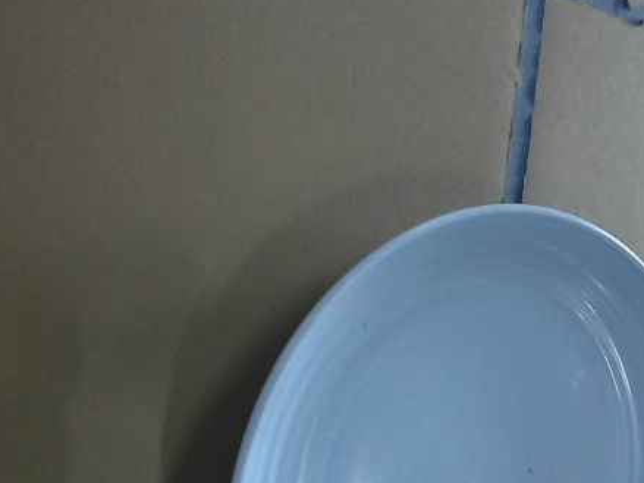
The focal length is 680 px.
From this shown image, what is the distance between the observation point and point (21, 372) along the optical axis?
0.186 meters

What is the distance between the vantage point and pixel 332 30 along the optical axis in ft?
0.752

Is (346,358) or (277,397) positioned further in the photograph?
(346,358)

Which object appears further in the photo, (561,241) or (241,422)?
(561,241)

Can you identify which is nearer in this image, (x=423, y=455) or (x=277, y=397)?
(x=277, y=397)

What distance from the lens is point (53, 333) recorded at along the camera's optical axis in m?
0.190

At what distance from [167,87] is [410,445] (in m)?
0.141

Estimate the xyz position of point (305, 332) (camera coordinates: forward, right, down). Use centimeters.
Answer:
(19.2, -0.5, 2.6)

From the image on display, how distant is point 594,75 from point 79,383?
22.7 centimetres

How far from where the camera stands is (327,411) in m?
0.217

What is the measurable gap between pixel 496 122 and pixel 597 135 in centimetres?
5.3

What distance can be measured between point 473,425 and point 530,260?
0.063 m

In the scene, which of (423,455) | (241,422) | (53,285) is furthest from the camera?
(423,455)

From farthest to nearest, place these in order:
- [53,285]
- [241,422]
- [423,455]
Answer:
[423,455]
[241,422]
[53,285]

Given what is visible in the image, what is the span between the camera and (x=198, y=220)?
209 mm

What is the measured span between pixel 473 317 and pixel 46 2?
0.169 m

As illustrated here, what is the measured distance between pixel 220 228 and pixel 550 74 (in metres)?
0.149

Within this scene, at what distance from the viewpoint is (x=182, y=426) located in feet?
0.669

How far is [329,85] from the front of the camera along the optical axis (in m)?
0.228

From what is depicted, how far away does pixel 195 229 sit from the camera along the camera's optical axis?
20.8 centimetres

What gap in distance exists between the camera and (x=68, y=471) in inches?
7.49

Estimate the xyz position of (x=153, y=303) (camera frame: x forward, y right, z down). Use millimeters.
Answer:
(202, -49, 18)

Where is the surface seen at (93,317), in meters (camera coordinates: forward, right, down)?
(0.195, -0.064, 0.022)
